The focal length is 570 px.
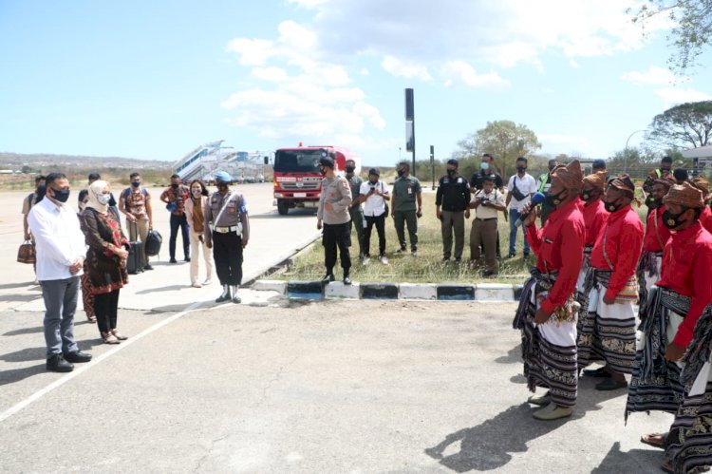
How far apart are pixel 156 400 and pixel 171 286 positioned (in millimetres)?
4699

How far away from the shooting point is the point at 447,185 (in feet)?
32.6

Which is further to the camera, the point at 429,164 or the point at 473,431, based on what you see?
the point at 429,164

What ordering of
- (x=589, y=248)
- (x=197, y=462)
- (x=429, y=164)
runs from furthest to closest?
(x=429, y=164) > (x=589, y=248) > (x=197, y=462)

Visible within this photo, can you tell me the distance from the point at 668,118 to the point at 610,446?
6735 cm

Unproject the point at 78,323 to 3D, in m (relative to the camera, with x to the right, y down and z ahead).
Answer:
(-3.44, 1.07, 7.06)

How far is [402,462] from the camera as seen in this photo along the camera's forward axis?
358cm

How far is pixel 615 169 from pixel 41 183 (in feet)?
117

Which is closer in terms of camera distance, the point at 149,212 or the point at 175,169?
the point at 149,212

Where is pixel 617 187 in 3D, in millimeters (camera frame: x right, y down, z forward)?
(2083, -393, 4543)

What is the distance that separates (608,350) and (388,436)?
6.80ft

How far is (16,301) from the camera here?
8305 millimetres

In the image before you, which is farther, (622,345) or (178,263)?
(178,263)

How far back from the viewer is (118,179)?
7612 centimetres

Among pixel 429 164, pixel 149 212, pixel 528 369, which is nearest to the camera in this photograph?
pixel 528 369

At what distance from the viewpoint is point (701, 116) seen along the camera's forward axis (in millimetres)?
58750

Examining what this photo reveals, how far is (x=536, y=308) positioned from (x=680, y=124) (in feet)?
218

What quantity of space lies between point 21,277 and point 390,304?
6.79 meters

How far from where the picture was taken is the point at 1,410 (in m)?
4.49

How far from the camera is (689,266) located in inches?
133

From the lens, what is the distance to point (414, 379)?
5.01 metres

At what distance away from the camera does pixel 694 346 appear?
3221mm

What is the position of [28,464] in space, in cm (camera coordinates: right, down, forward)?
(-208, 145, 363)
